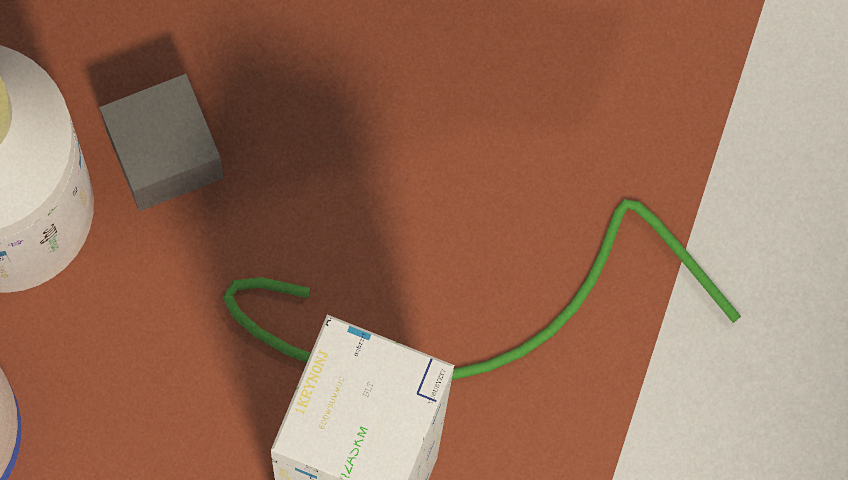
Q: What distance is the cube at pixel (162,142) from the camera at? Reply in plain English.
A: The distance between the camera and the cube at pixel (162,142) comes out to 44.0 inches.
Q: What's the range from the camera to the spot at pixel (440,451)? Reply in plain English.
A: The distance between the lens and the spot at pixel (440,451) is 44.5 inches.
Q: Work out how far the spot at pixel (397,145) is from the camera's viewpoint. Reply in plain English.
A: From where the picture was taken, the spot at pixel (397,145) is about 45.3 inches away.
